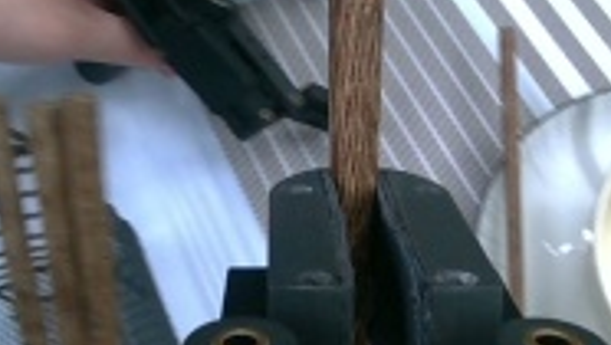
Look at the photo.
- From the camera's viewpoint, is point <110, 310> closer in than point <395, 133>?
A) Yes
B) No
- A
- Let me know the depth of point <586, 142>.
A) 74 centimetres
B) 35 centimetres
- B
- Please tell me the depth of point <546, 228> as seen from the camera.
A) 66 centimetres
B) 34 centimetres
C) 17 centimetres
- B
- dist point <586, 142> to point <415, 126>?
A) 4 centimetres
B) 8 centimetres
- B
